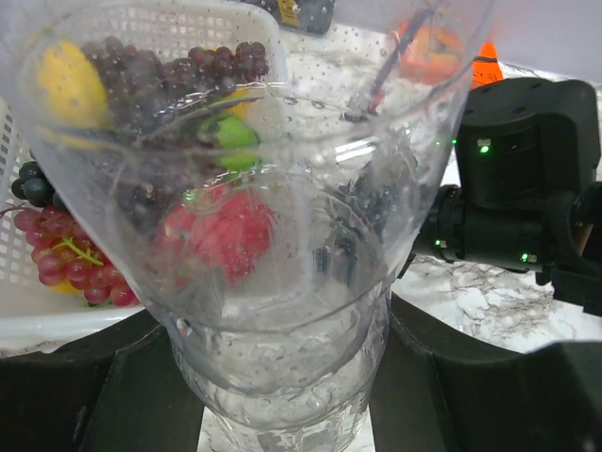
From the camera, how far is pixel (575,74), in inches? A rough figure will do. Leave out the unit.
28

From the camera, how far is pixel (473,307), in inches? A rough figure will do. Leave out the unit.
18

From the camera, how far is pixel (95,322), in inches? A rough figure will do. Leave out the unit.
10

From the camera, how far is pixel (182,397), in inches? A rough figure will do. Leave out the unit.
4

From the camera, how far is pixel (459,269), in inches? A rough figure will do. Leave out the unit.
19

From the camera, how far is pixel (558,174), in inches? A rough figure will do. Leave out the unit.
8

